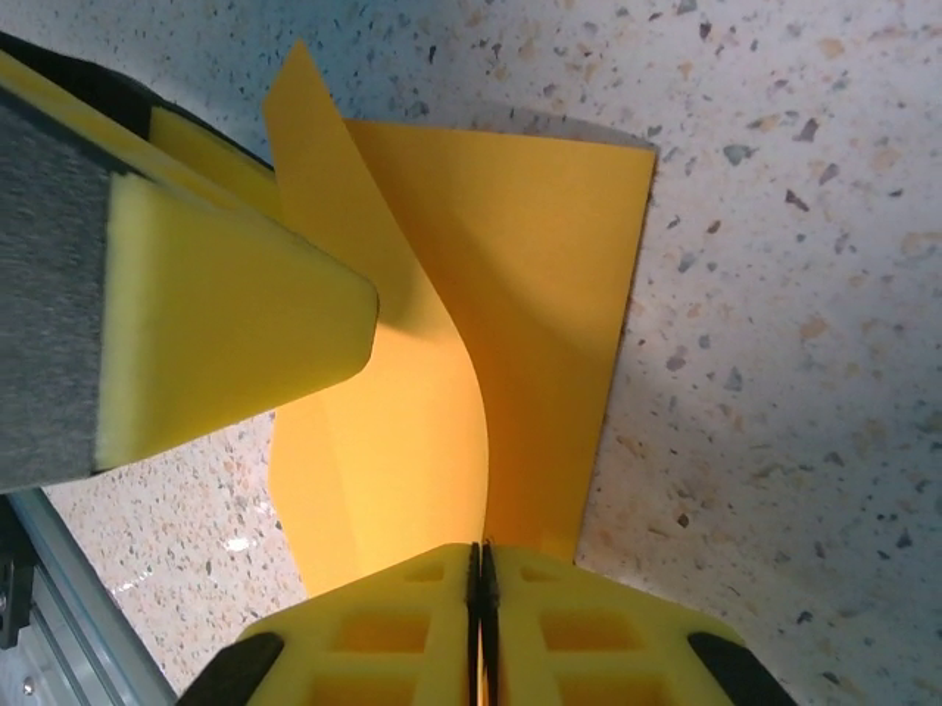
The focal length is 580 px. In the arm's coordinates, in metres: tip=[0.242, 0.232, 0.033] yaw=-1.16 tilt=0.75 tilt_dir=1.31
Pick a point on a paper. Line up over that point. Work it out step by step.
Paper: at (442, 397)
Spot straight below the gripper: (553, 534)
Offset right in the picture ≈ -0.023 m
Offset up in the picture ≈ 0.027 m
Picture right, in the arm's axes = (cos(yaw), sin(yaw)) = (cos(-1.16), sin(-1.16)) = (0.399, -0.917)
Picture up, in the arm's axes = (-sin(yaw), cos(yaw)) = (0.917, 0.399)
Move = offset right * picture right + offset up * picture up = -0.023 * (0.399, -0.917) + 0.027 * (0.917, 0.399) = (0.016, 0.032) m
Target = tip + move = (0.242, 0.232) + (0.016, 0.032) = (0.258, 0.264) m
Distance to move = sqrt(0.016^2 + 0.032^2) = 0.036 m
Lined up already (within 0.02 m)? 0.036 >= 0.02, so no
